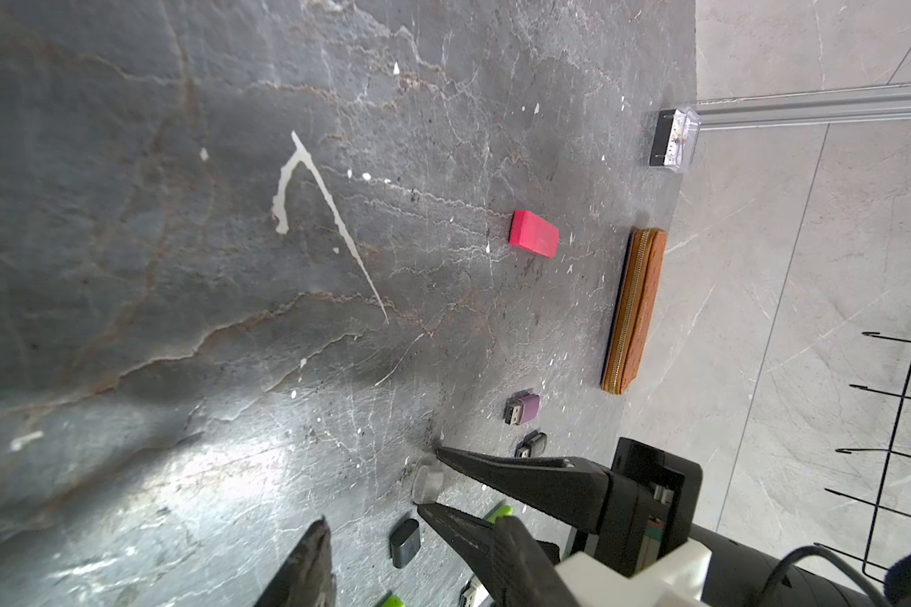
> From the camera, how far is the purple drive @ x=524, y=408? Report lengths in centimeters.
26.6 centimeters
> The gripper needs to line up with the purple drive @ x=524, y=408; what side-to-side move does that take? Report lengths in centimeters.
right by 7.5 centimeters
